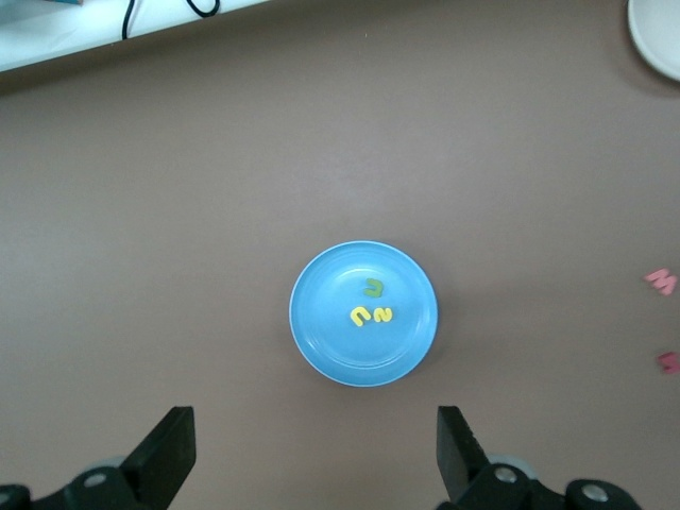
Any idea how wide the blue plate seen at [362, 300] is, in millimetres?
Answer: Best guess: 197 millimetres.
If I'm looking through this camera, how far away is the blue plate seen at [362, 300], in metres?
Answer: Estimated at 0.569 metres.
